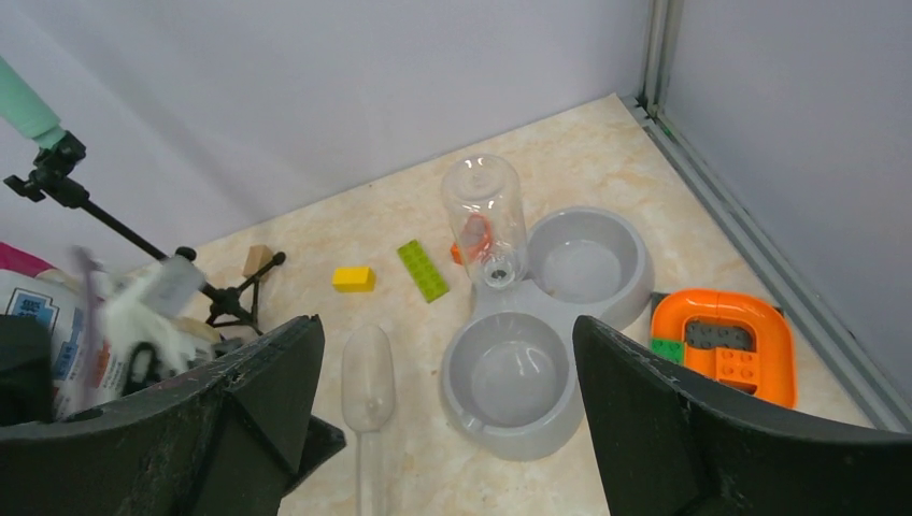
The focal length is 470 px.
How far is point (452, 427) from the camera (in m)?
0.505
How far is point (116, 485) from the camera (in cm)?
6.1
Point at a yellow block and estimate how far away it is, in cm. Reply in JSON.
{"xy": [353, 278], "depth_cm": 61.3}
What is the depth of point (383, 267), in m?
0.644
